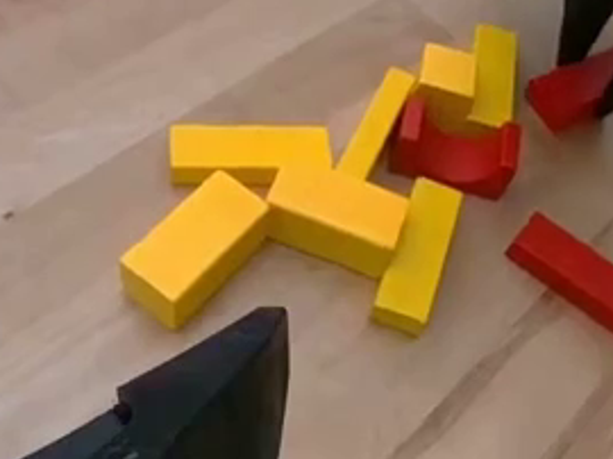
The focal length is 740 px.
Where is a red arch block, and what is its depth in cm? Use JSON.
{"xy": [471, 162], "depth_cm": 37.9}
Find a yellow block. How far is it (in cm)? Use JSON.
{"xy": [180, 264], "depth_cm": 29.7}
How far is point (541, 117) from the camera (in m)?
0.417
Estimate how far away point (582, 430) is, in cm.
33.0
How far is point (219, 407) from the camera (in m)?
0.077
